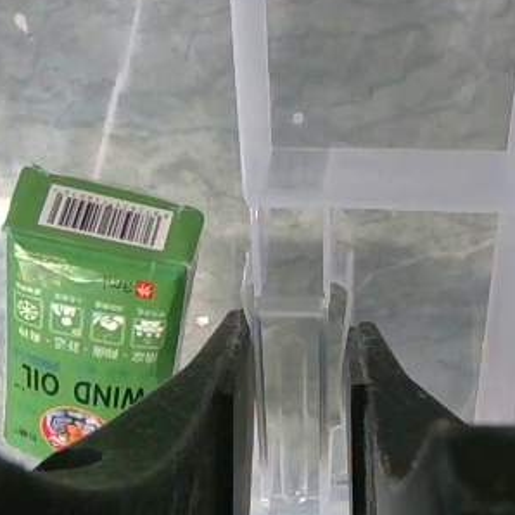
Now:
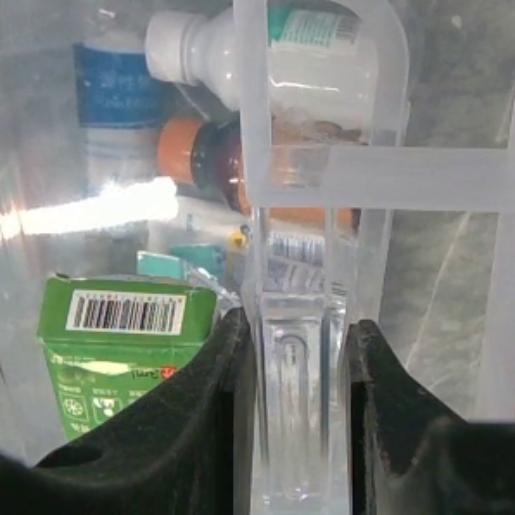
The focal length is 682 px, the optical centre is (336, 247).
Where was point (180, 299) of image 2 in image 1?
moved
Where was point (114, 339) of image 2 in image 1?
moved
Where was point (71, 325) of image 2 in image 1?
moved
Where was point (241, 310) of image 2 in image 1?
moved
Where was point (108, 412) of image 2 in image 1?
moved
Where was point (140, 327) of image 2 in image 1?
moved
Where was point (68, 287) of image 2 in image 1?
moved
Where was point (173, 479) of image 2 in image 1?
on the gripper
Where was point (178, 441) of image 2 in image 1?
on the gripper
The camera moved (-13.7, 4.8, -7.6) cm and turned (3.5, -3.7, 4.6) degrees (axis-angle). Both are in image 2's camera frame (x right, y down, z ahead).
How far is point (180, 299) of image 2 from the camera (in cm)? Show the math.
Same point in image 1: it moved, so can't triangulate
Depth by eye ~ 13.6 cm
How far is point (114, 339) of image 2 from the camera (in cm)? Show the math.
Same point in image 1: it moved, so can't triangulate
Depth by eye ~ 13.0 cm
